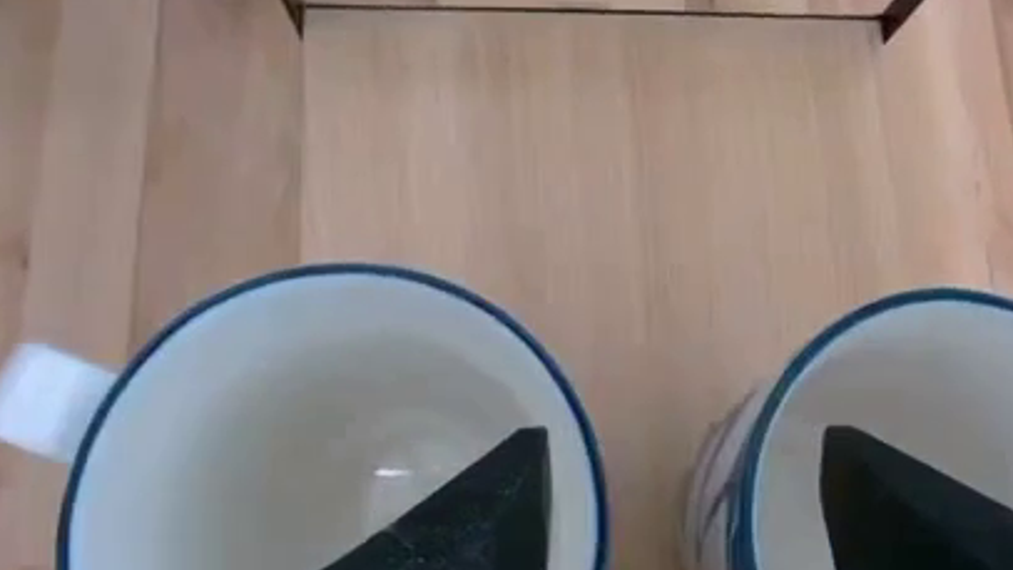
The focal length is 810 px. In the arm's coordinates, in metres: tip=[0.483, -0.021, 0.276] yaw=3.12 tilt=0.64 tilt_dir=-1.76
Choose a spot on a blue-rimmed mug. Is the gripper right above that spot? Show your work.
Blue-rimmed mug: pixel (949, 367)
Spot straight below the gripper: (597, 510)
Gap right in the picture ≈ 0.057 m
Gap up in the picture ≈ 0.022 m
Picture right, in the arm's axes = (cos(yaw), sin(yaw)) = (cos(3.12), sin(3.12)) = (-1.000, 0.022)
Picture up, in the arm's axes = (-sin(yaw), cos(yaw)) = (-0.022, -1.000)
Move = gap right × picture right + gap up × picture up = 0.057 × (-1.000, 0.022) + 0.022 × (-0.022, -1.000) = (-0.057, -0.021) m
New position = tip + move = (0.483, -0.021) + (-0.057, -0.021) = (0.426, -0.042) m
Length of the move = √((-0.057)² + (-0.021)²) = 0.061 m
Lined up (within 0.02 m)? 0.061 ≥ 0.02, so no
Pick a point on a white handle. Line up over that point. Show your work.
White handle: pixel (46, 392)
Spot straight below the gripper: (597, 510)
Gap right in the picture ≈ -0.103 m
Gap up in the picture ≈ 0.014 m
Picture right, in the arm's axes = (cos(yaw), sin(yaw)) = (cos(3.12), sin(3.12)) = (-1.000, 0.022)
Picture up, in the arm's axes = (-sin(yaw), cos(yaw)) = (-0.022, -1.000)
Move = gap right × picture right + gap up × picture up = -0.103 × (-1.000, 0.022) + 0.014 × (-0.022, -1.000) = (0.103, -0.016) m
New position = tip + move = (0.483, -0.021) + (0.103, -0.016) = (0.586, -0.037) m
Length of the move = √(0.103² + (-0.016)²) = 0.104 m
Lined up before moving (within 0.02 m)? 0.104 ≥ 0.02, so no
